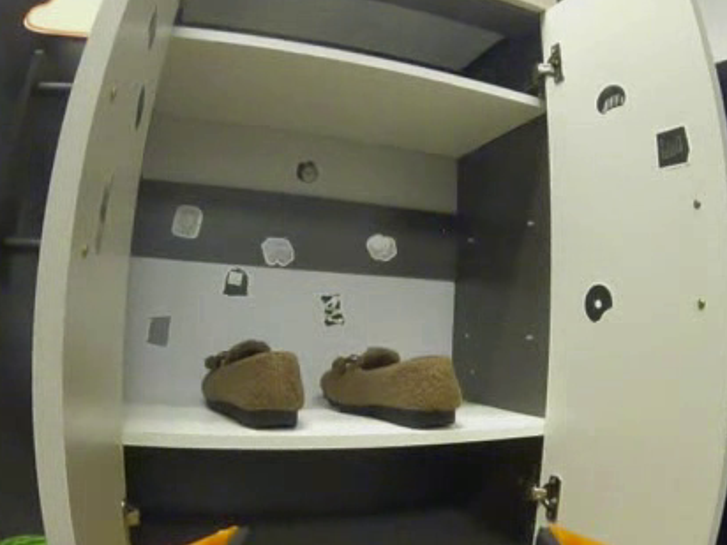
### the depth at pixel (323, 457)?
74.1 centimetres.

### the depth at the white shelf located at (327, 427)?
55.3 centimetres.

### the depth at pixel (390, 452)?
77.3 centimetres.

### the depth at pixel (318, 94)?
66.5 centimetres.

### the depth at pixel (674, 323)?
42.1 centimetres.

### the depth at pixel (509, 507)?
62.0 centimetres.

